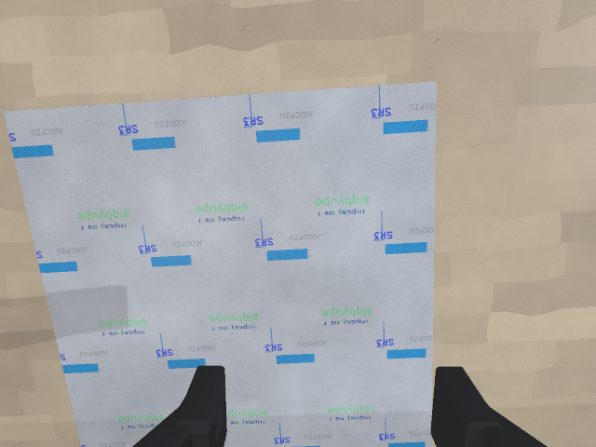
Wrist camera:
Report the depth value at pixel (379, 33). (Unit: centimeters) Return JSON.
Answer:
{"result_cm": 20.9}
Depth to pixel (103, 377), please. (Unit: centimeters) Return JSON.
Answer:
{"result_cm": 26.1}
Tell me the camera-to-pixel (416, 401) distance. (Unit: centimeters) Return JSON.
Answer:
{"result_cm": 26.0}
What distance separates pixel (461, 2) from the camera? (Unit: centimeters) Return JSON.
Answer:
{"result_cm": 20.4}
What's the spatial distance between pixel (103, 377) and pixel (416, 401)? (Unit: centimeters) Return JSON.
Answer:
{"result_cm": 18.0}
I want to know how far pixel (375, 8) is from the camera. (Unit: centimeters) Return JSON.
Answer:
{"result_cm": 20.6}
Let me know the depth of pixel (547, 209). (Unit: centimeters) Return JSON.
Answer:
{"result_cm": 22.9}
